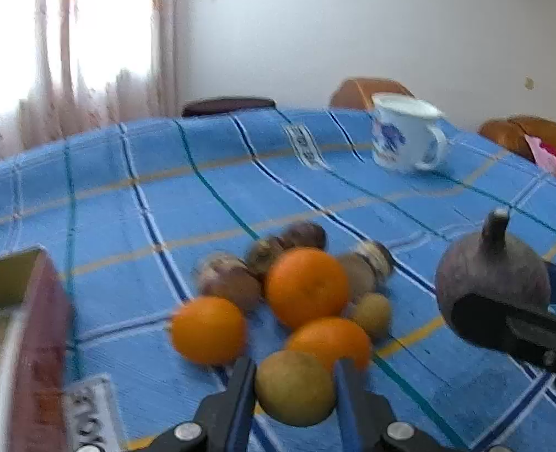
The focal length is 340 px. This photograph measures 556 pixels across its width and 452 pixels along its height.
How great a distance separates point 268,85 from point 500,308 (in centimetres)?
254.8

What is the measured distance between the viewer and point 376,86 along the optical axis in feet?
4.669

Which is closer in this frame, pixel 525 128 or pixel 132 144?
pixel 132 144

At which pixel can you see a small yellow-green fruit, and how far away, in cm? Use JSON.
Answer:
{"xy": [296, 388], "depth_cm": 9.5}

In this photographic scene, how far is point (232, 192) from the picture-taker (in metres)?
0.357

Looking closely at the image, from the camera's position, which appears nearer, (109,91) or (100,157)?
(100,157)

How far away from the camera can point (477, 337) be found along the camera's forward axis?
0.096 m

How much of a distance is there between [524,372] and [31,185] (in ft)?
1.692

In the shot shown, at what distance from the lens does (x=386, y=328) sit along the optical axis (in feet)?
0.576

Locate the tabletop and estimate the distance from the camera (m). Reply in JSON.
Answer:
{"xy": [128, 214], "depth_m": 0.317}

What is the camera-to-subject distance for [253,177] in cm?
39.4

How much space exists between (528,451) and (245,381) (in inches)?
5.96

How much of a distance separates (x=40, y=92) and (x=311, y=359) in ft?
4.848

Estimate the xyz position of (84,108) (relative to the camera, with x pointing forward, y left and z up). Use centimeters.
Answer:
(138.7, 93.7, 60.9)

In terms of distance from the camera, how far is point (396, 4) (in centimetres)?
199.9

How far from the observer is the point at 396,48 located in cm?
216.2

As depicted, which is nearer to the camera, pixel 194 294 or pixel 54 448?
pixel 54 448

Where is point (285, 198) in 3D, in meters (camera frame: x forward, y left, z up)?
(0.343, -0.008, 0.028)

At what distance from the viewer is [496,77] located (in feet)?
7.037
